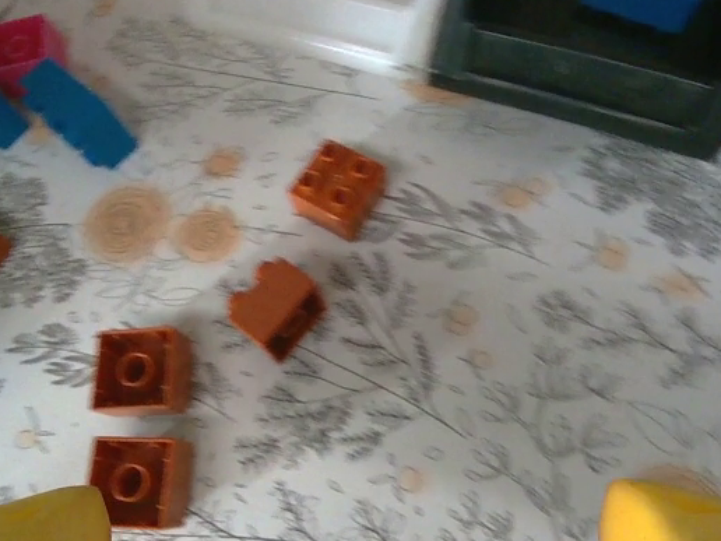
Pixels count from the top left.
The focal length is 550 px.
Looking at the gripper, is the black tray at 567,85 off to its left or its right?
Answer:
Right for the black tray at 567,85.
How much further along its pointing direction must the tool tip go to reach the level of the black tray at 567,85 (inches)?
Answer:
Still 6.4 inches.
